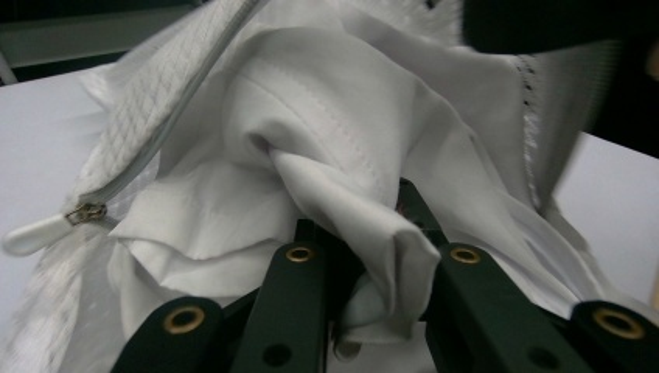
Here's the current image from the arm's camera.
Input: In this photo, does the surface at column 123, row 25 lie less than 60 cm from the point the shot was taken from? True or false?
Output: false
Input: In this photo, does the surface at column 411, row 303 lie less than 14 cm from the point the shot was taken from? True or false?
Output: true
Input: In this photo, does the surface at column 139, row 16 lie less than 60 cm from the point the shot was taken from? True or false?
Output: false
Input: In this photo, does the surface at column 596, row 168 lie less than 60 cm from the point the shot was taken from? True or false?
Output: true
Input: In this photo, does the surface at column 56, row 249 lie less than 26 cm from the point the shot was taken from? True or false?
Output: true
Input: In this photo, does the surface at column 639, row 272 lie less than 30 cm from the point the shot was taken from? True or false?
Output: true
